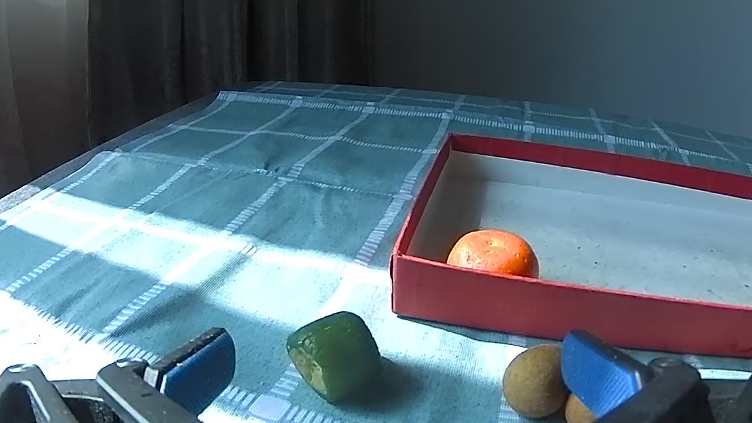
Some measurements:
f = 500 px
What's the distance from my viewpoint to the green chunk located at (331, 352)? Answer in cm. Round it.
18
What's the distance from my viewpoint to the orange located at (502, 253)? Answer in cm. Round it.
23
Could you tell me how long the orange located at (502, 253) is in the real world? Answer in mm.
40
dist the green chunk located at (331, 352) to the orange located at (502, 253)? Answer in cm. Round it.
9
